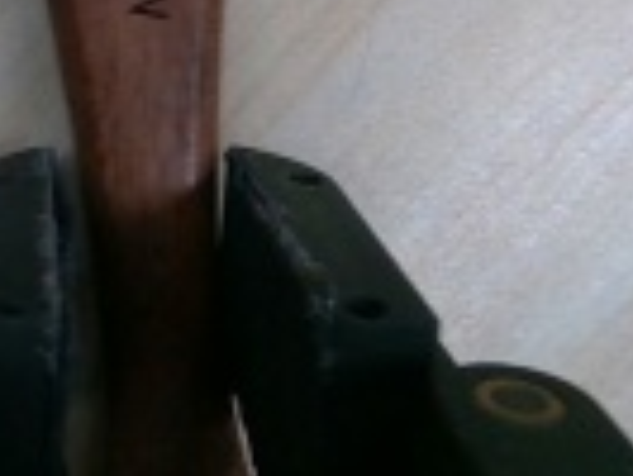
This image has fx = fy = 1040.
- Estimate the distance between the camera and the point at 340,83.
- Roughly 116 millimetres.
- Estimate the distance between the camera and the point at 2,145.
- Roughly 106 millimetres.
- Estimate the distance between the camera and the point at 178,440.
- Roughly 91 millimetres.
- Estimate the distance between the camera and the point at 183,116.
- Roughly 90 millimetres.
- Estimate the distance between the camera and the point at 297,402.
- Roughly 79 millimetres.
- Estimate the distance between the camera and the point at 630,416.
- Roughly 130 millimetres.
- From the viewpoint of this shot, is the point at 11,54 under 52 millimetres away?
- No.
